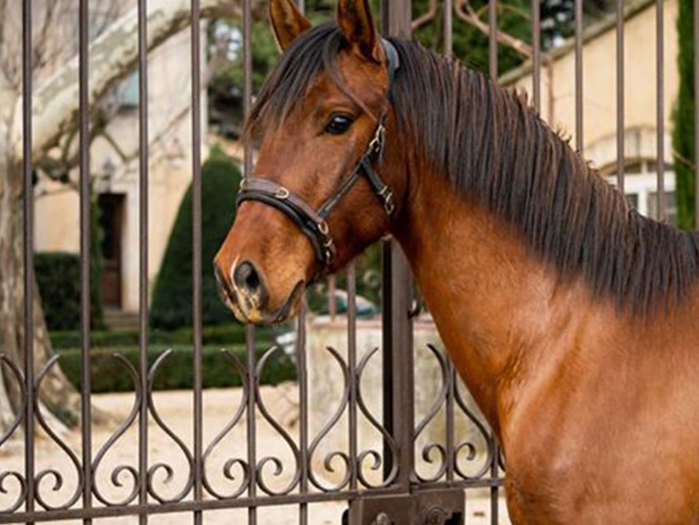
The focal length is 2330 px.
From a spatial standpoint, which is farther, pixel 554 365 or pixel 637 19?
pixel 637 19

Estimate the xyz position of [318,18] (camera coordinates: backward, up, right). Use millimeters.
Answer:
(-34535, 3612, -462)

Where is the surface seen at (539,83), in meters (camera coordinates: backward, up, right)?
(-7.51, 0.58, 0.61)

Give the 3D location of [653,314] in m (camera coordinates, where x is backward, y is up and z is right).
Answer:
(-4.96, -0.11, 0.65)

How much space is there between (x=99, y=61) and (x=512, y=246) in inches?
574

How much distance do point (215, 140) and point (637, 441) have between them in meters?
44.9

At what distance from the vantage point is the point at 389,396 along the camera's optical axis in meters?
7.27

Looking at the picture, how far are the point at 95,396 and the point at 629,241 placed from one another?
72.6 feet

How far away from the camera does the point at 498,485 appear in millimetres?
7280

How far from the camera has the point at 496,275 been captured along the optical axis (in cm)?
506

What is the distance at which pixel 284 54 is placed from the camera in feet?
16.3

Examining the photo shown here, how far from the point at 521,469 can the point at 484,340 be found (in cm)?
36

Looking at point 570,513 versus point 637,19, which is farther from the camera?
point 637,19

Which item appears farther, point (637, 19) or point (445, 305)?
point (637, 19)

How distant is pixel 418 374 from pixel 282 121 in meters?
9.31

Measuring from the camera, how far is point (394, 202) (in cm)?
502

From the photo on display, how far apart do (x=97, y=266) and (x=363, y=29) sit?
102ft

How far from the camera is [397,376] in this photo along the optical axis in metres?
7.20

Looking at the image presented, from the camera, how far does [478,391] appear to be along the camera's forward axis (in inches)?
203

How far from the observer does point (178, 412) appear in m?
23.1

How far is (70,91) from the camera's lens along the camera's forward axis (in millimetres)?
19285
